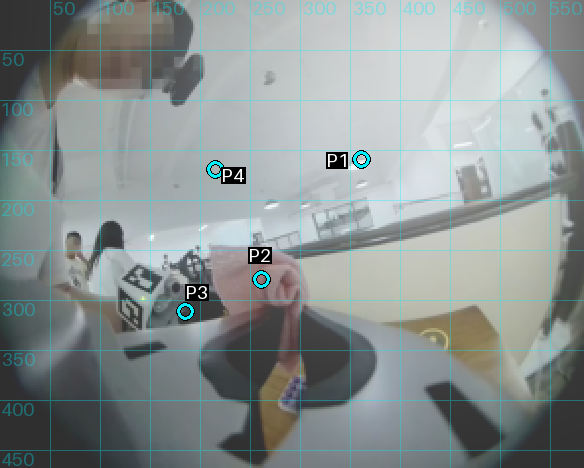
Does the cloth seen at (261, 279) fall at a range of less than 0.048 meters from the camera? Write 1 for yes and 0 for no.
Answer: 0
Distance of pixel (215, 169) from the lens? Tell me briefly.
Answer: Somewhere near 3.32 meters.
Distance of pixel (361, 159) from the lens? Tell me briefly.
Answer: It's about 2.96 meters away.
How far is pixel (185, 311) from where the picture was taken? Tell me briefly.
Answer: 0.16 meters from the camera.
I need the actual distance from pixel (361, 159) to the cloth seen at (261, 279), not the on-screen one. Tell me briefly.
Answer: 3.86 meters
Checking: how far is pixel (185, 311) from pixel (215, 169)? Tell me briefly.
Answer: ~4.22 meters
